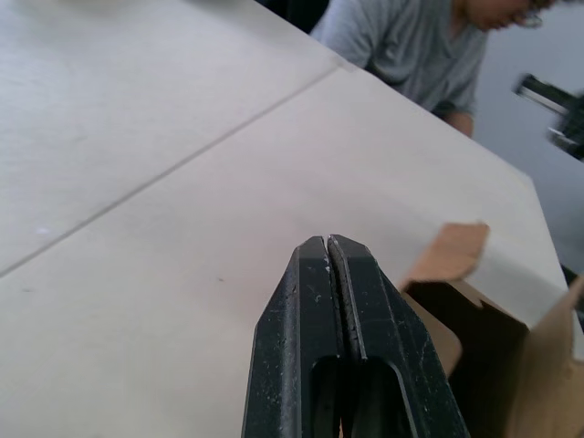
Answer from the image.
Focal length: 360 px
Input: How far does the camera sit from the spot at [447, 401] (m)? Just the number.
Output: 0.055
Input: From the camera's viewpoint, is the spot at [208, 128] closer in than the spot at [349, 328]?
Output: no
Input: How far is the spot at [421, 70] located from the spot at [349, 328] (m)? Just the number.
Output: 0.946
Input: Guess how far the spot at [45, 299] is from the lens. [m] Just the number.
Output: 0.169
